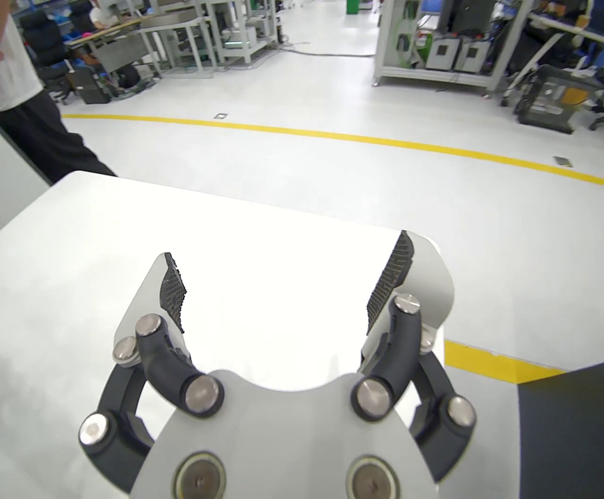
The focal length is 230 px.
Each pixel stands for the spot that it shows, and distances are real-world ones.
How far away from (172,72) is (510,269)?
4.612 metres

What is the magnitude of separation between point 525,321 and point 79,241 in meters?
1.576

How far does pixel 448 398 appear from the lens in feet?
0.228

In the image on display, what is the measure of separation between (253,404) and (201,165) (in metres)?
1.980

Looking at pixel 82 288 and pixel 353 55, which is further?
pixel 353 55

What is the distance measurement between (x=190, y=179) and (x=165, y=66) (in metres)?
3.290

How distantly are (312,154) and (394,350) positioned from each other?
5.948ft

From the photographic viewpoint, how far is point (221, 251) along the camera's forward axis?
0.428 m

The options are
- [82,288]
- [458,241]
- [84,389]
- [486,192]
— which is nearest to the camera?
[84,389]

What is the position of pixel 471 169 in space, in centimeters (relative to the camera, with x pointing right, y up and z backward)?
(124.2, 51.9, -147.1)

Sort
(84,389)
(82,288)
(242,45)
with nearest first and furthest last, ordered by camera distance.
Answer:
(84,389)
(82,288)
(242,45)

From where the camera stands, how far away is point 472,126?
70.22 inches

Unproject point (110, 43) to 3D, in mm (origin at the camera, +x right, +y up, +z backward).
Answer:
(-2534, 2832, -2892)

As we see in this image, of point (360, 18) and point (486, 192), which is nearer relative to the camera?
point (486, 192)

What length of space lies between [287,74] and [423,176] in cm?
238.1

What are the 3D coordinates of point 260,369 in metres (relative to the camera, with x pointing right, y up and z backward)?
(-0.042, -0.167, -0.302)

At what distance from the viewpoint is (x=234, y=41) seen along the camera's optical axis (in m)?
3.065

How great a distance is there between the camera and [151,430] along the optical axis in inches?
10.67

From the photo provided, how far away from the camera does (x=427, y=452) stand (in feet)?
0.195

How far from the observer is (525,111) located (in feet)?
5.552

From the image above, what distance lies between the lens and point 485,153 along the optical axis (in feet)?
5.117

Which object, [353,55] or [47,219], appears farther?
[353,55]

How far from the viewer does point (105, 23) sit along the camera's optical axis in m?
2.808
